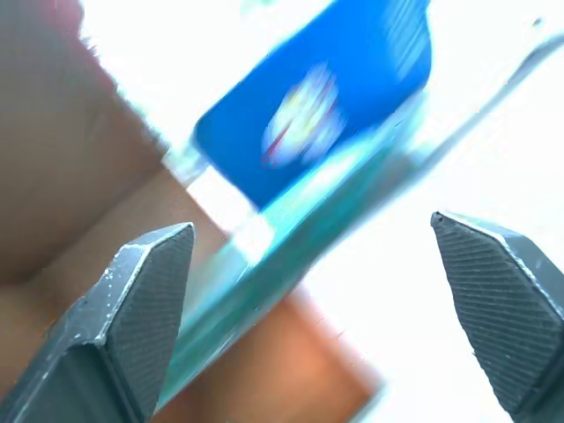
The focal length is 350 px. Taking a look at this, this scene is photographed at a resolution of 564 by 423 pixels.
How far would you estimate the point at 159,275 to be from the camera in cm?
7.9

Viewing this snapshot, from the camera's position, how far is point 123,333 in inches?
2.48

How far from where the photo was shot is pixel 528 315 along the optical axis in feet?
0.218

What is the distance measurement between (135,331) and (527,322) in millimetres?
76

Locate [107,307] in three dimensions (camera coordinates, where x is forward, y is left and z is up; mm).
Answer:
(63, 32, -17)

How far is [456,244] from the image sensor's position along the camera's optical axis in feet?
0.306

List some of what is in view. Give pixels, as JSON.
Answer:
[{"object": "book", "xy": [291, 238]}]

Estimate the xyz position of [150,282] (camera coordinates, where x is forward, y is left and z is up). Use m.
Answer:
(0.074, 0.028, -0.015)

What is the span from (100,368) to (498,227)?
0.291 feet

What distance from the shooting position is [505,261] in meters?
0.072

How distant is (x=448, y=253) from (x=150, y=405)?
85mm

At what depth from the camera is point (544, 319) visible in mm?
62

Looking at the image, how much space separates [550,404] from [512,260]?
2.7 cm

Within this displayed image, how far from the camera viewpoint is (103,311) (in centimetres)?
6.2

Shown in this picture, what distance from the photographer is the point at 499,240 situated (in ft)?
0.245
